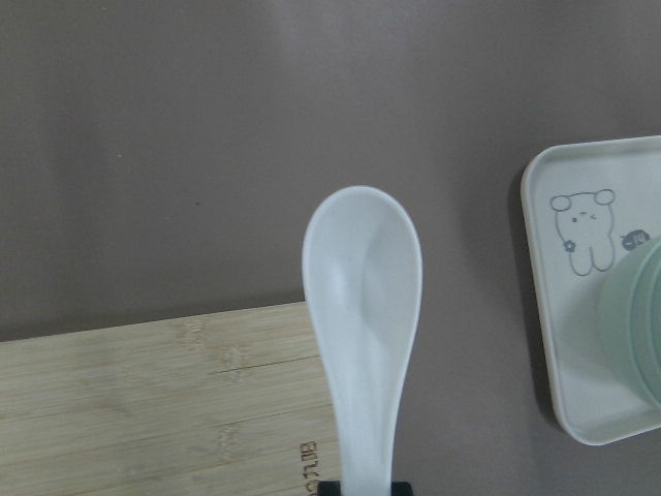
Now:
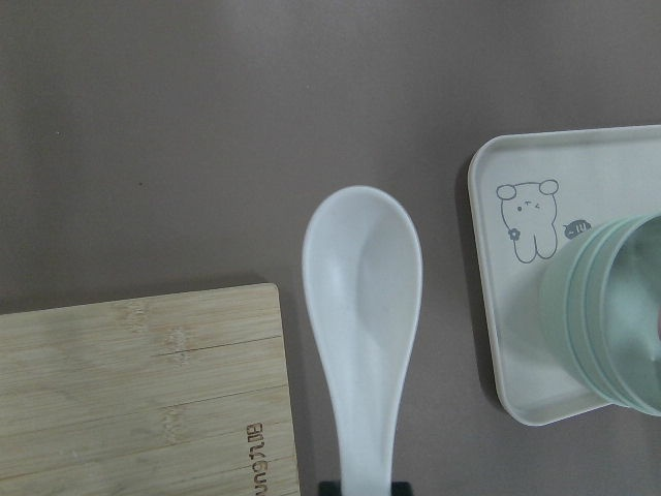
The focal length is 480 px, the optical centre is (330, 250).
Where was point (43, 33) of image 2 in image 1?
[101, 56]
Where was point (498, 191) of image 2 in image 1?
[552, 202]
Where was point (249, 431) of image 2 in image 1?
[303, 449]
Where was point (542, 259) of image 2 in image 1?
[599, 272]
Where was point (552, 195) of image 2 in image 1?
[608, 205]
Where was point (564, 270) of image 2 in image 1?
[626, 284]
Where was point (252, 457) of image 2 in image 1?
[306, 476]
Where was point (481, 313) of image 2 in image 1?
[537, 328]
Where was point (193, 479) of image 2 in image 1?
out of view
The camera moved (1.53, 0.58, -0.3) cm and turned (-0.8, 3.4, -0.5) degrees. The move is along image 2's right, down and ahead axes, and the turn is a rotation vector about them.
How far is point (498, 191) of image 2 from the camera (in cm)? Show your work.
Same point in image 1: (552, 202)
Lens distortion: small
Without the rotation = (552, 202) rotated by (0.8, -3.4, 0.5) degrees = (519, 198)
Parallax in x = 519 - 498 = 21 px
Pixels from centre = 519 - 330 = 189 px
Depth = (focal length · move right - pixels from centre · move ahead) / parallax = (480 · 1.53 - 189 · (-0.3)) / 21 = (734.4 - (-56.7)) / 21 = 791.1 / 21 = 37.7 cm
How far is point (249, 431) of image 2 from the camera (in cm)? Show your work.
Same point in image 1: (303, 449)
Lens distortion: small
Without the rotation = (303, 449) rotated by (0.8, -3.4, 0.5) degrees = (273, 442)
Parallax in x = 273 - 249 = 24 px
Pixels from centre = 273 - 330 = -57 px
Depth = (focal length · move right - pixels from centre · move ahead) / parallax = (480 · 1.53 - (-57) · (-0.3)) / 24 = (734.4 - 17.1) / 24 = 717.3 / 24 = 29.9 cm
